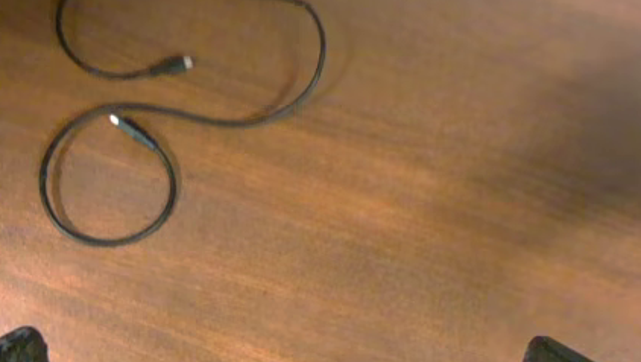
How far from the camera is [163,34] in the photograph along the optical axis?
527mm

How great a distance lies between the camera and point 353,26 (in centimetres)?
57.1

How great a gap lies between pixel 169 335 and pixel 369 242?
0.206 meters

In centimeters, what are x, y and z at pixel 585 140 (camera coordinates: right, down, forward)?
(29.9, -4.5, 57.0)

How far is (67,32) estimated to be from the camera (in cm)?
50.8

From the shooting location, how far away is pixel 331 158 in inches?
20.13

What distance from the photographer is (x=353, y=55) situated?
55.7cm

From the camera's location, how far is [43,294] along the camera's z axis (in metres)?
0.422

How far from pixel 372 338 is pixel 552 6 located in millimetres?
468

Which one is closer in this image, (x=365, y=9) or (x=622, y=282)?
(x=622, y=282)

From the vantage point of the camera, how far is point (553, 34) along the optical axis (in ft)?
2.019

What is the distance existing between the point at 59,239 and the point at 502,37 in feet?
1.749

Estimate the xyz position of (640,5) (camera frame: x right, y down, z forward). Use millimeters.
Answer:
(412, -227, 655)

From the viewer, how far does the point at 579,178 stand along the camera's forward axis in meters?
0.552

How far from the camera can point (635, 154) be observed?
0.575 metres

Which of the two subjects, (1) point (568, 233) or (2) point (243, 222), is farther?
(1) point (568, 233)

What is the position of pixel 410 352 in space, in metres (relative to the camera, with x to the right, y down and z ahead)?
(0.083, 0.159, 0.460)

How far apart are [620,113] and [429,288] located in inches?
12.80

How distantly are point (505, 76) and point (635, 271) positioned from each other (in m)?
0.250

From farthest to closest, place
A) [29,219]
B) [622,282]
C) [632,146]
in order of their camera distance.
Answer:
[632,146], [622,282], [29,219]

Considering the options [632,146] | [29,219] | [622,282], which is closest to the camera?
[29,219]

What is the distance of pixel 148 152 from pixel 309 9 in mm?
247
